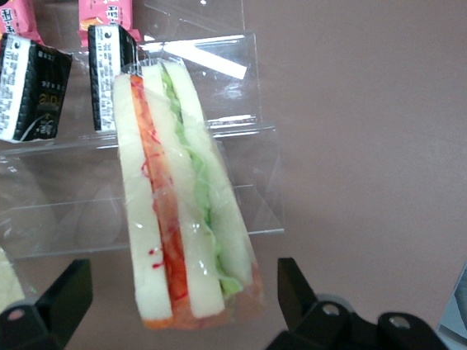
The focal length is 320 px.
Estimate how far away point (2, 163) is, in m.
0.36
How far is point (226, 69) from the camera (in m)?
0.36
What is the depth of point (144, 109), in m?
0.18
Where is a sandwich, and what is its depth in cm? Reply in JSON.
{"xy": [197, 279], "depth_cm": 12.1}
